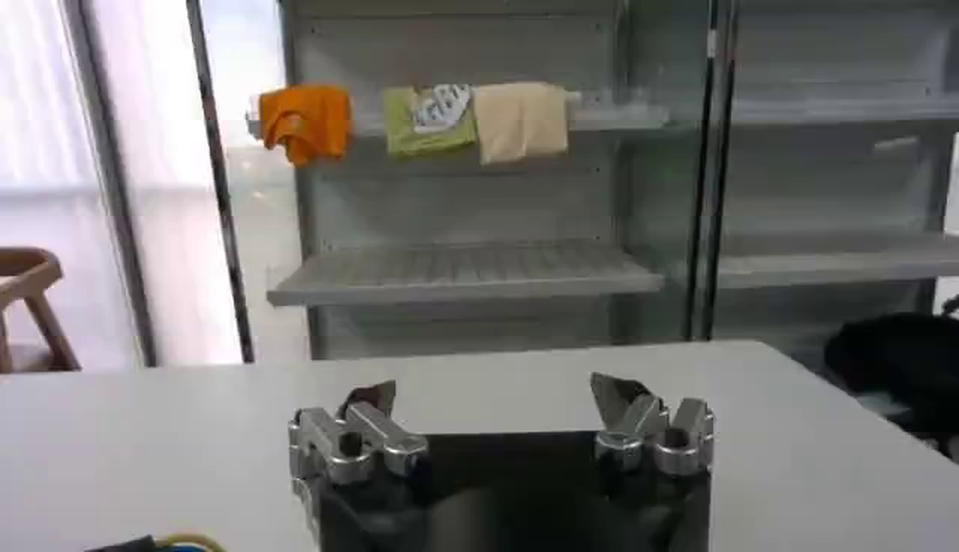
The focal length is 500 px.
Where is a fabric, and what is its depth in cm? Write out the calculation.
Location: (304, 111)
Edge pixels: (262, 126), (349, 126)
Apparent span = 349 - 262 = 87 px
True span: about 18.0 cm
Depth = focal length * true span / apparent span = 500 * 18.0 / 87 = 103.4 cm
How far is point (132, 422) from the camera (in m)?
0.460
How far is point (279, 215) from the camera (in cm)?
150.7
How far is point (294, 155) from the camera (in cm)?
103.7
